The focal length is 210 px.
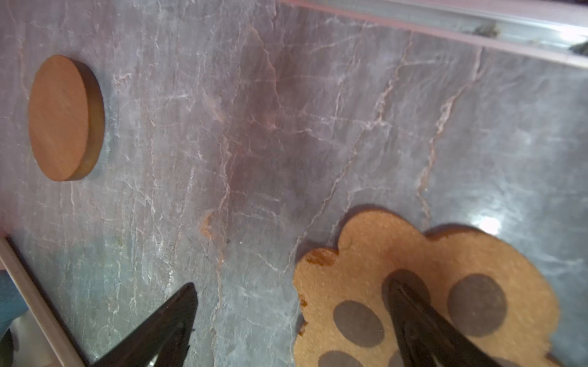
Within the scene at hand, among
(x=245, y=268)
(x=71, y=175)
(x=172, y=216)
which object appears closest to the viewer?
(x=245, y=268)

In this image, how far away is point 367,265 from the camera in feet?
0.330

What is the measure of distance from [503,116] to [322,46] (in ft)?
0.283

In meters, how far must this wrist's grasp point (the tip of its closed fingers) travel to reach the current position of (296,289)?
0.028

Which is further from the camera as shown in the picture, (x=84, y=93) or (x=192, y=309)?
(x=84, y=93)

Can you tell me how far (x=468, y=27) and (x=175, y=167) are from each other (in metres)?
0.183

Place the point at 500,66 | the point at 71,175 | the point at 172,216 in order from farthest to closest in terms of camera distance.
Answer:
1. the point at 71,175
2. the point at 172,216
3. the point at 500,66

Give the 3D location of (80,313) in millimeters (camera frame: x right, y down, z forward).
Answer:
(-213, 129, 209)

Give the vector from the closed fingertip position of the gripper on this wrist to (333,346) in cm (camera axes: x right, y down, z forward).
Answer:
(2.4, 3.2, 1.3)

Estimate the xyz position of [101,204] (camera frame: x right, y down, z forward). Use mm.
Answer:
(-175, 23, 190)

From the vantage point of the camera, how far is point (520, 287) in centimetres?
8.2

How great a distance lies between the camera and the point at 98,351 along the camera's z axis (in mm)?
199

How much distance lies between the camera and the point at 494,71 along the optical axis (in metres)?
0.085

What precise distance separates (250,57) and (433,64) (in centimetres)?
9.8

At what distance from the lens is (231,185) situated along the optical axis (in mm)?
135

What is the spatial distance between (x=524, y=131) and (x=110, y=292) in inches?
11.90

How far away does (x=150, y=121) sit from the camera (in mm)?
162

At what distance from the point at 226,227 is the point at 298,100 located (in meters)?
0.089

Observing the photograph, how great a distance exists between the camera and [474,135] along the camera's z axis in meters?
0.088

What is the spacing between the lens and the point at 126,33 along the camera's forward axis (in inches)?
6.65

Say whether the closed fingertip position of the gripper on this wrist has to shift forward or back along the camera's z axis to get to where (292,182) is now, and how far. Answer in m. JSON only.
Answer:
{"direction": "forward", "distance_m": 0.025}

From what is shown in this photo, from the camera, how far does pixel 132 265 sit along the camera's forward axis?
17.6 centimetres

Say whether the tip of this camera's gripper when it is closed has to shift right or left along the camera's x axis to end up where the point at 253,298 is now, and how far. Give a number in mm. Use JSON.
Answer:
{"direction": "left", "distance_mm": 22}

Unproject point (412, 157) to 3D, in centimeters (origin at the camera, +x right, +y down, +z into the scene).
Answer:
(5.7, -0.9, 9.7)

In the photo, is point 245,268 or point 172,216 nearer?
point 245,268

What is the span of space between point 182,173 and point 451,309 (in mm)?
171

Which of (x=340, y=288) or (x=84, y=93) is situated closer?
(x=340, y=288)
